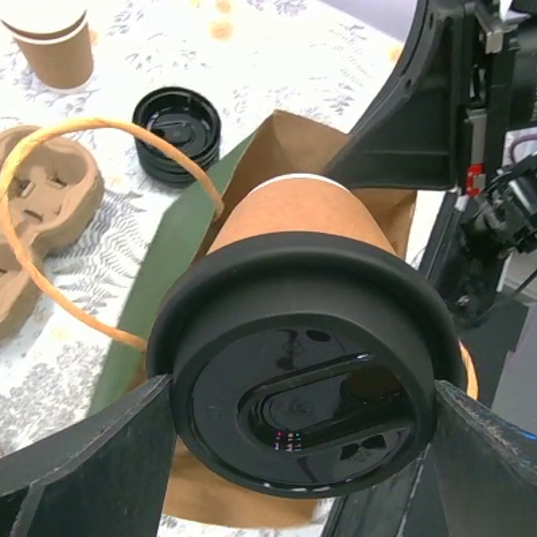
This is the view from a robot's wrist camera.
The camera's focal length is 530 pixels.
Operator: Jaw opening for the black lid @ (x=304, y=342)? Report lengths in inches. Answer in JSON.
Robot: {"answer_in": 3.0}
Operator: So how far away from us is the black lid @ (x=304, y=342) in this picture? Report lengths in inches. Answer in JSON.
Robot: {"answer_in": 5.0}
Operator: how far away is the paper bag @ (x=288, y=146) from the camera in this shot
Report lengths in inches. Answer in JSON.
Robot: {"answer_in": 12.3}
